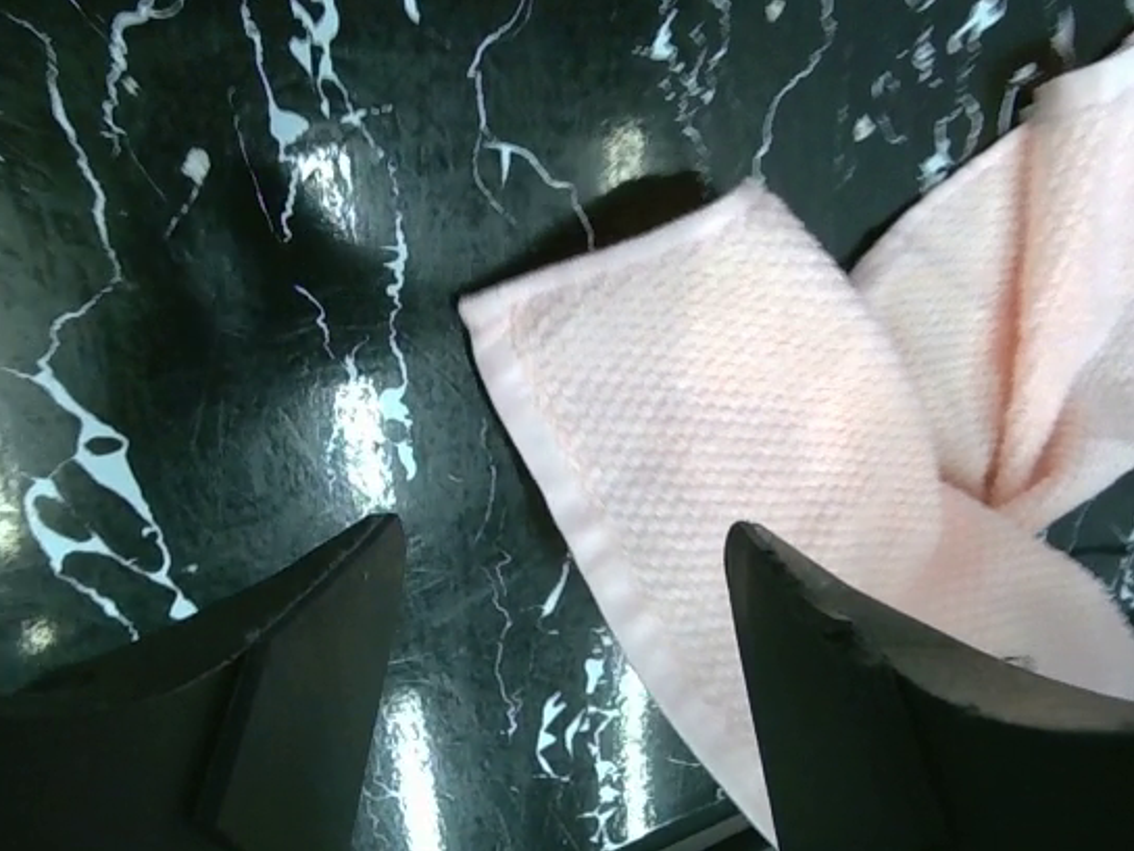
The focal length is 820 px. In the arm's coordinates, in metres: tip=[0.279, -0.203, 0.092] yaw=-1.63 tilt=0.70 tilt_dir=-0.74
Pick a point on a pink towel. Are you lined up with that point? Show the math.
Pink towel: pixel (693, 378)
Going straight down, the gripper lands at: (426, 418)
Error right in the image ≈ 0.072 m
Error up in the image ≈ 0.008 m
Image right, in the arm's axes = (cos(yaw), sin(yaw)) = (cos(-1.63), sin(-1.63)) = (-0.059, -0.998)
Image up, in the arm's axes = (-sin(yaw), cos(yaw)) = (0.998, -0.059)
Move = error right × image right + error up × image up = 0.072 × (-0.059, -0.998) + 0.008 × (0.998, -0.059) = (0.004, -0.072) m
Goal = tip + move = (0.279, -0.203) + (0.004, -0.072) = (0.283, -0.275) m
Distance to move = √(0.004² + (-0.072)²) = 0.072 m
Lined up (within 0.02 m)? 0.072 ≥ 0.02, so no
